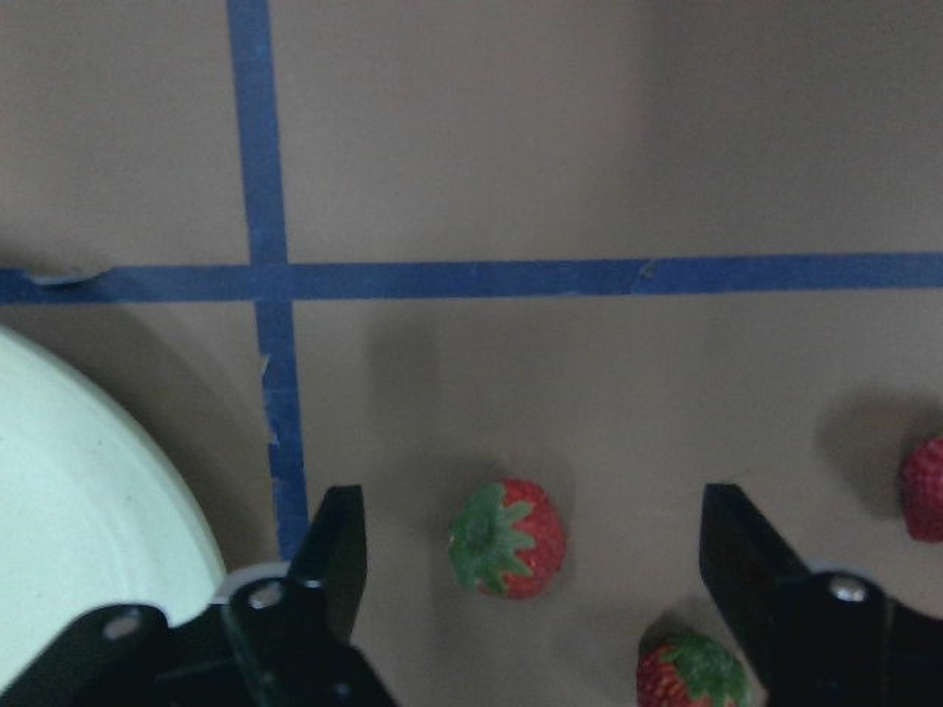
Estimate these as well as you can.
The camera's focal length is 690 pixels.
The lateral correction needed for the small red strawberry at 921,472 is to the right.
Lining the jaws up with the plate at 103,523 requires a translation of 11.7 cm to the left and 1.6 cm down.
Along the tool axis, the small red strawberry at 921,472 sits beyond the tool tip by 3.3 cm.
